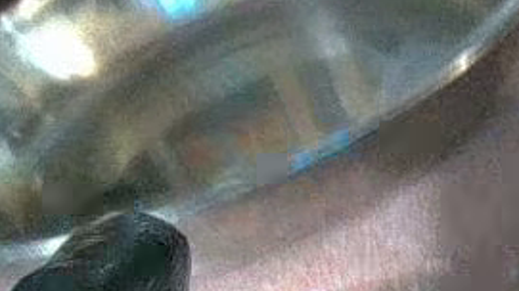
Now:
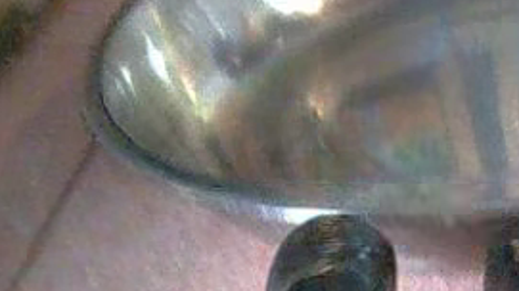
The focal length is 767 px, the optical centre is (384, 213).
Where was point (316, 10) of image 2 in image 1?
[92, 70]
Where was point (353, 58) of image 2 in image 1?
[127, 106]
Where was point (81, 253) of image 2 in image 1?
out of view
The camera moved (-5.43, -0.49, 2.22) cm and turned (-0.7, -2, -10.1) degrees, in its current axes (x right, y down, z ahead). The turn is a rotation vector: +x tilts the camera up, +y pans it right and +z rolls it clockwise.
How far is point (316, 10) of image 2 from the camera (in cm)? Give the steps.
Same point in image 1: (92, 70)
Lens distortion: small
With the camera's turn undone = (92, 70) rotated by (0.7, 2, 10.1) degrees = (151, 16)
Disparity in x = 151 - 316 = -165 px
Pixels from centre = 151 - 384 = -233 px
Depth = (focal length * move right - pixels from centre * move ahead) / disparity = (767 * (-5.43) - (-233) * 2.22) / (-165) = (-4164.81 - (-517.26)) / (-165) = -3647.55 / (-165) = 22.1 cm
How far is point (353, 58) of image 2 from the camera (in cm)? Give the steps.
Same point in image 1: (127, 106)
Lens distortion: small
With the camera's turn undone = (127, 106) rotated by (0.7, 2, 10.1) degrees = (179, 57)
Disparity in x = 179 - 353 = -174 px
Pixels from centre = 179 - 384 = -205 px
Depth = (focal length * move right - pixels from centre * move ahead) / disparity = (767 * (-5.43) - (-205) * 2.22) / (-174) = (-4164.81 - (-455.1)) / (-174) = -3709.71 / (-174) = 21.3 cm
